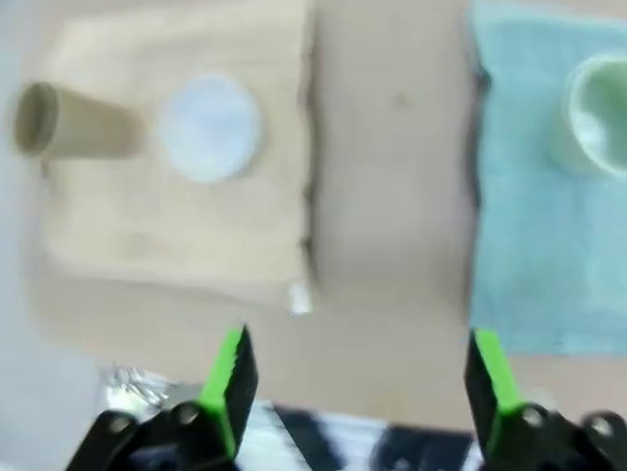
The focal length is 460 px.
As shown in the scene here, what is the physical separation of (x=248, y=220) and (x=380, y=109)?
195 millimetres

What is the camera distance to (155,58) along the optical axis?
56.2 cm

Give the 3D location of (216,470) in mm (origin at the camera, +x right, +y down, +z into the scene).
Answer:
(-23, 53, 94)

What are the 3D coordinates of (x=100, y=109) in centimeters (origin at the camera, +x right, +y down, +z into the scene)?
(-25.7, -14.7, 50.3)

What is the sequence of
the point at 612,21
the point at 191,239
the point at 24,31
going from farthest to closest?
1. the point at 24,31
2. the point at 191,239
3. the point at 612,21

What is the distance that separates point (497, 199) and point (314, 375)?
0.292 meters

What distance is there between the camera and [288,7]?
1.672 ft

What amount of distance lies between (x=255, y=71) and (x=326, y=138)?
0.119 m

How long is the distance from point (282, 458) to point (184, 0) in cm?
71.8

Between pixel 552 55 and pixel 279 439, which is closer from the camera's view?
pixel 552 55

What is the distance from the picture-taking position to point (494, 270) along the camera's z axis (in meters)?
0.442

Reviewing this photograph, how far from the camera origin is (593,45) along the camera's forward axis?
394mm

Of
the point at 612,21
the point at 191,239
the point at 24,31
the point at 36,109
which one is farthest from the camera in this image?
the point at 24,31

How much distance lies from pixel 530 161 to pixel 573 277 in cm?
12.9

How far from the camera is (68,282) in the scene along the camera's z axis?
2.157 feet

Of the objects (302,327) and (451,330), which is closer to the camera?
(451,330)

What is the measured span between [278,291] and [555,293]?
1.011 feet

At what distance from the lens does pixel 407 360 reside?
0.501 metres

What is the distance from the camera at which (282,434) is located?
2.352ft

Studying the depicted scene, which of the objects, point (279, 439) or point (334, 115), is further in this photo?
point (279, 439)

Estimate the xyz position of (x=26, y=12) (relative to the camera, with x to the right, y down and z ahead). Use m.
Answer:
(-0.531, -0.395, 0.663)

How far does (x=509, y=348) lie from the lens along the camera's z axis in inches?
18.13

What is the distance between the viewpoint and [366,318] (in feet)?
1.678
